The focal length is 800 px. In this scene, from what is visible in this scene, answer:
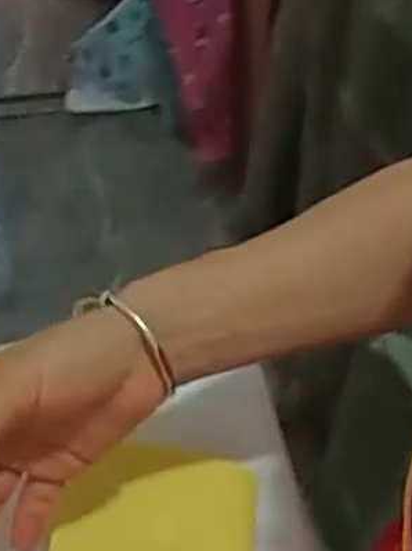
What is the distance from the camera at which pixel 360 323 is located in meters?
0.37

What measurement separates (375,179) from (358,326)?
72mm

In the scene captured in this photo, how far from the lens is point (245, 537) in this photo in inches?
16.85

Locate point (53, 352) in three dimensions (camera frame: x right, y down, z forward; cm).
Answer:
(-6.2, 3.1, 32.1)

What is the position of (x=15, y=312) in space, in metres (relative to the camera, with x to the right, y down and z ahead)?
(-0.425, 0.084, 1.770)

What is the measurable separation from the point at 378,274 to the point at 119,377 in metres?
0.13

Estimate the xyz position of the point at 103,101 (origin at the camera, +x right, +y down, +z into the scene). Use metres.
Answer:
(-0.318, -0.524, 2.503)

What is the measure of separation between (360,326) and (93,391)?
0.13 meters

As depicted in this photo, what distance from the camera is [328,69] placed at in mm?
1752

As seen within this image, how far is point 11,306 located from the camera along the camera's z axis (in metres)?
1.77

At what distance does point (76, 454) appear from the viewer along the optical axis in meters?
0.36

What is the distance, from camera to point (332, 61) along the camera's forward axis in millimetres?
1737

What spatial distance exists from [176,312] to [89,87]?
222.4 cm

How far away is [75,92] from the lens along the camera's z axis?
2478 millimetres

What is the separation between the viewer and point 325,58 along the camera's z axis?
1.73 meters

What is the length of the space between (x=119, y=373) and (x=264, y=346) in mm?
72

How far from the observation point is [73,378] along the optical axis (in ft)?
1.04
